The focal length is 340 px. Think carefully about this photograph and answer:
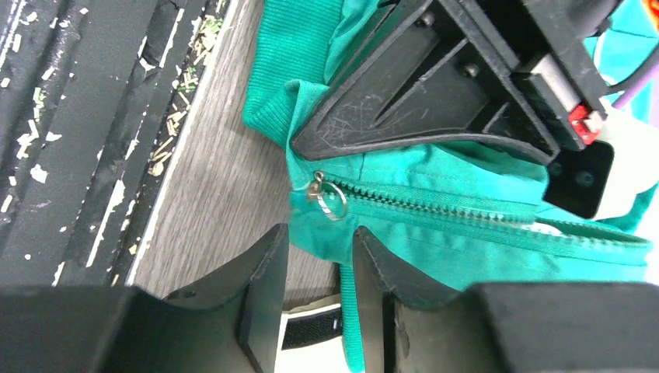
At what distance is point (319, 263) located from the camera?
0.720ft

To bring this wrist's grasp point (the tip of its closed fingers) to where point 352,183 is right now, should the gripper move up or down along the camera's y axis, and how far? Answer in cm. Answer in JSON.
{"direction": "up", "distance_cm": 2.1}

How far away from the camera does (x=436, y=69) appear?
13.4 centimetres

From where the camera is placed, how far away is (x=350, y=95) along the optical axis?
0.14m

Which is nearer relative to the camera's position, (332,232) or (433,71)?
(433,71)

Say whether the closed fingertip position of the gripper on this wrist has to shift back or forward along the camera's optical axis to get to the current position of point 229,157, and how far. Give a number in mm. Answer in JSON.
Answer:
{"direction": "forward", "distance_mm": 28}

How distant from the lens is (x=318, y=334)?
7.97 inches

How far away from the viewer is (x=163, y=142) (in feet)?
0.52

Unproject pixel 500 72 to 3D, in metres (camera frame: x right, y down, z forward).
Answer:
(0.069, -0.046, 0.131)

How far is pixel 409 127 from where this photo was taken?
147 millimetres

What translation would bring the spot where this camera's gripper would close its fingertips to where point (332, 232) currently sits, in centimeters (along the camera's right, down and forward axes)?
(0.7, 0.2, 1.3)

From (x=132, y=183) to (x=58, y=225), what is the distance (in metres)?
0.03

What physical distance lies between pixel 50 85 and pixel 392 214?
0.15 m

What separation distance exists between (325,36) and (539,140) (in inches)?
4.50

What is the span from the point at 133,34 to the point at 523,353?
175mm

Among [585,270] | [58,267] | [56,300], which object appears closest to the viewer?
[56,300]

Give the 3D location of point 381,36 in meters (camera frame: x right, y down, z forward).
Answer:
(0.022, -0.060, 0.130)

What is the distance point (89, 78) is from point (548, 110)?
19.0 cm

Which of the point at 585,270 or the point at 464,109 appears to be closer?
the point at 585,270

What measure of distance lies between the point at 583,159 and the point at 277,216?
16.5 cm

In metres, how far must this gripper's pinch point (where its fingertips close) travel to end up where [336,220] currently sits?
0.01

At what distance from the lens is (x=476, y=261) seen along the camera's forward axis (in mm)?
140

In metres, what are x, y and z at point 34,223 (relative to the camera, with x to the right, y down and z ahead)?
(-0.121, 0.014, 0.138)

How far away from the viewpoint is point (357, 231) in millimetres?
132

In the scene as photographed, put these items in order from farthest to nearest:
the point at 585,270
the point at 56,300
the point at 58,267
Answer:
the point at 58,267 → the point at 585,270 → the point at 56,300

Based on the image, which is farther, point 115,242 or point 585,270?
point 115,242

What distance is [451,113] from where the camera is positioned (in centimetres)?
14.9
